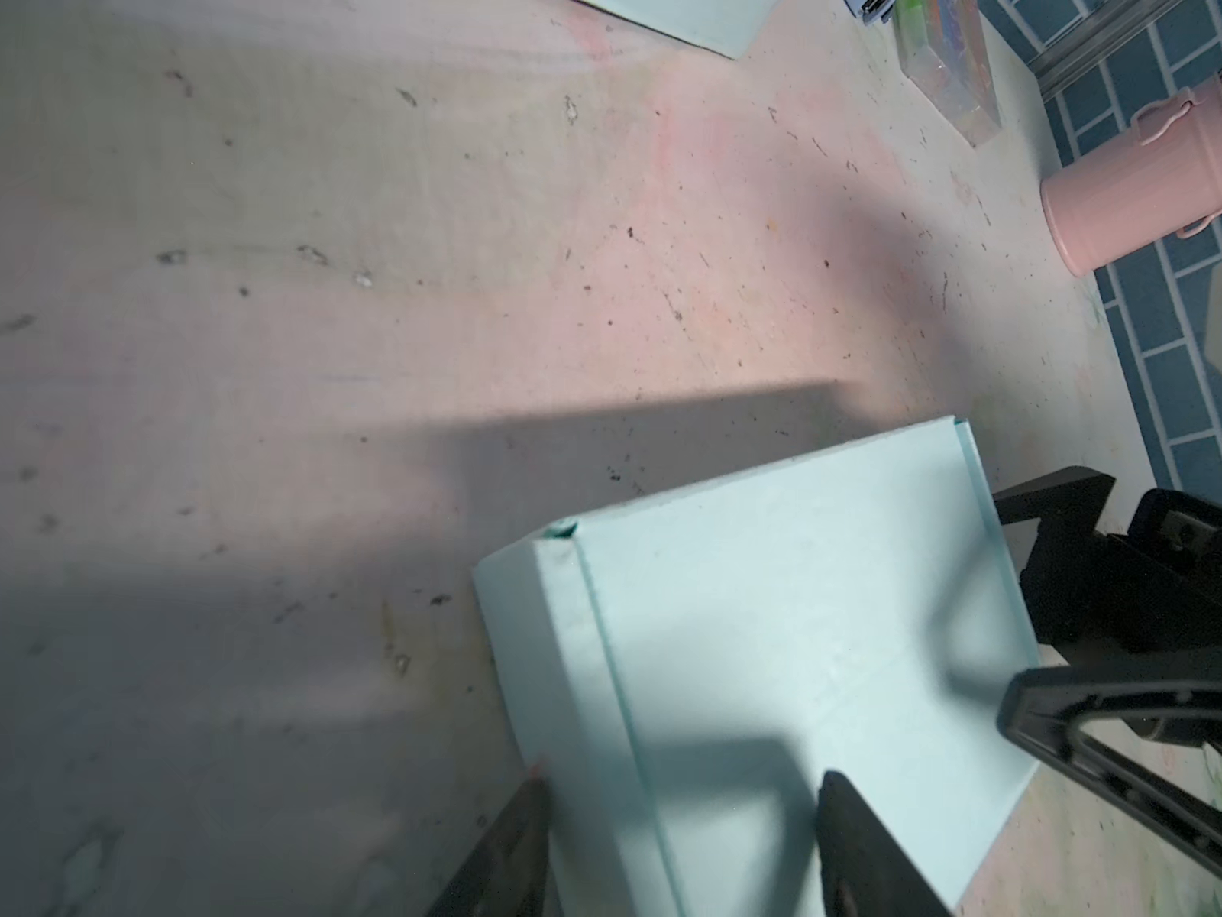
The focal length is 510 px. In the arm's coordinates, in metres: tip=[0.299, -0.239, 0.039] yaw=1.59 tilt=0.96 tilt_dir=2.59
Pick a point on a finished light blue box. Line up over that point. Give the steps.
Finished light blue box: pixel (772, 625)
Spot straight below the gripper: (674, 799)
Offset right in the image ~ 0.015 m
Offset up in the image ~ 0.029 m
Image right, in the arm's axes = (cos(yaw), sin(yaw)) = (cos(1.59), sin(1.59)) = (-0.019, 1.000)
Image up, in the arm's axes = (-sin(yaw), cos(yaw)) = (-1.000, -0.019)
Move = offset right * image right + offset up * image up = 0.015 * (-0.019, 1.000) + 0.029 * (-1.000, -0.019) = (-0.029, 0.014) m
Target = tip + move = (0.299, -0.239) + (-0.029, 0.014) = (0.270, -0.225) m
Length of the move = sqrt((-0.029)**2 + 0.014**2) = 0.032 m
Lined up to begin with (within 0.02 m)? 0.032 >= 0.02, so no
